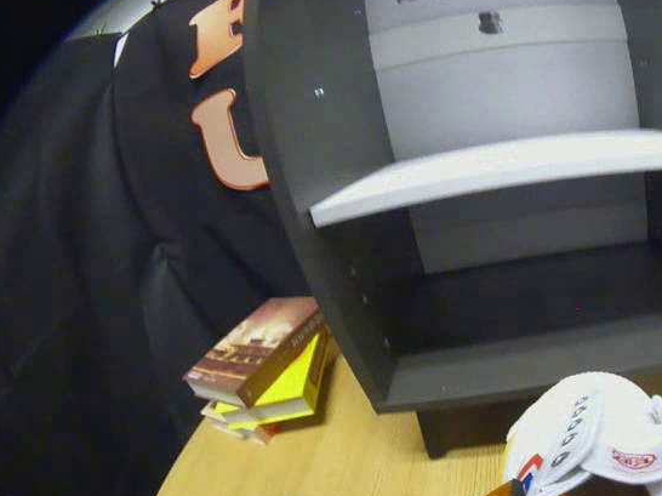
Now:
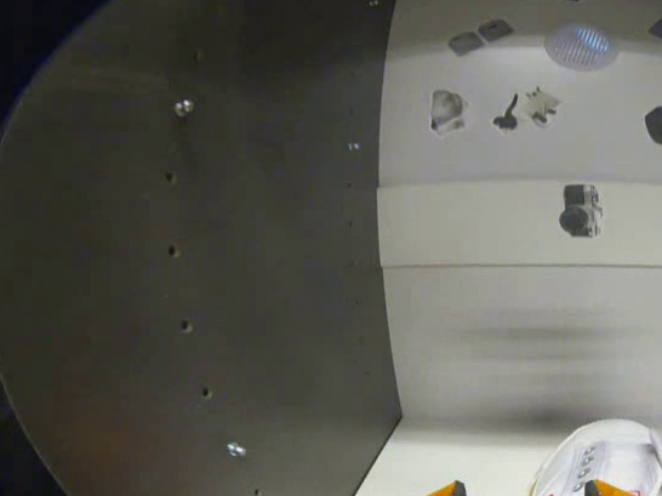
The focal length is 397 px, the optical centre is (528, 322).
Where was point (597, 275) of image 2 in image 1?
[507, 51]
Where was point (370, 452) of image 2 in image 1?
[379, 166]
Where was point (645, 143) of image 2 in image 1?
out of view
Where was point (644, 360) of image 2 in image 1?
[549, 98]
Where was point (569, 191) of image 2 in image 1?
[481, 15]
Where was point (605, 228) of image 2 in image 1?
[507, 29]
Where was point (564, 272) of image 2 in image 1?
[487, 52]
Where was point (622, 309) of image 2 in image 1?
[526, 69]
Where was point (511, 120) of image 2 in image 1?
out of view
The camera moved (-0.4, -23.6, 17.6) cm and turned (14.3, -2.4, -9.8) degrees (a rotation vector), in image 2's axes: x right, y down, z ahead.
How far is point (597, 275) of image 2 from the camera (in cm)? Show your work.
Match in image 1: (507, 51)
Lens distortion: too large to triangulate
Depth by eye: about 29.4 cm
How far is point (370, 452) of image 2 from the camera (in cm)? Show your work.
Match in image 1: (379, 166)
Lens distortion: too large to triangulate
Depth by eye: about 26.9 cm
